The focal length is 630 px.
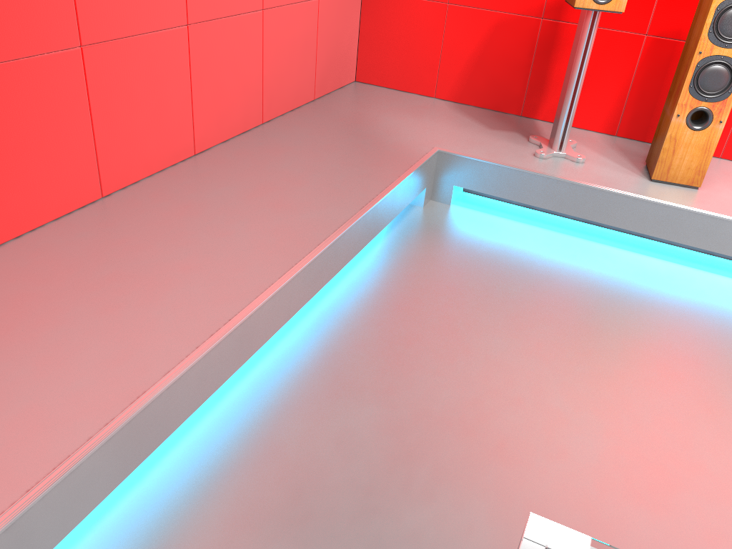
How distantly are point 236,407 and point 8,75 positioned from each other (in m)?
1.09

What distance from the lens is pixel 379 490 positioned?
153 cm

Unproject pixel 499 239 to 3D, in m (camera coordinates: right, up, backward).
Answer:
(0.57, 0.15, -2.71)

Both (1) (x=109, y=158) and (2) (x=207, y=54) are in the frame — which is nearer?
(1) (x=109, y=158)

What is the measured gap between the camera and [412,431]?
1706 mm

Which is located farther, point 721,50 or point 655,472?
point 721,50

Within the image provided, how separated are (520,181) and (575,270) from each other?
1.60 ft

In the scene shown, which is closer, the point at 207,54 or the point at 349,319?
the point at 349,319

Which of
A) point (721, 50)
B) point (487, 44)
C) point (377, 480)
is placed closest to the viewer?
point (377, 480)

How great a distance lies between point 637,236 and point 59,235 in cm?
235

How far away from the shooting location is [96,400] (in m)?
1.36

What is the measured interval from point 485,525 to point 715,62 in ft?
6.73

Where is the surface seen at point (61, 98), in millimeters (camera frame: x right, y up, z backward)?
(-912, 528, -1901)

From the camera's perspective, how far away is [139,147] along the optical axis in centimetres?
226

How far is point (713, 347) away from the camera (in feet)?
7.11

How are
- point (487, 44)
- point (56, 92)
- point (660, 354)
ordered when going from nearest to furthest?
point (56, 92), point (660, 354), point (487, 44)

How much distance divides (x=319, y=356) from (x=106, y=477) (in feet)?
2.50

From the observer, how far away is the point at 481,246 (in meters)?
2.65

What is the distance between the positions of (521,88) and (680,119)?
3.15ft

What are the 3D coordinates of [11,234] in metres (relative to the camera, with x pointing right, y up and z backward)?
(-1.05, 0.12, -1.88)

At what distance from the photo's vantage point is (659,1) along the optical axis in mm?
2938

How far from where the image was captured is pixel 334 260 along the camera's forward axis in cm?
212

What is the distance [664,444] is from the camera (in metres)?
1.74
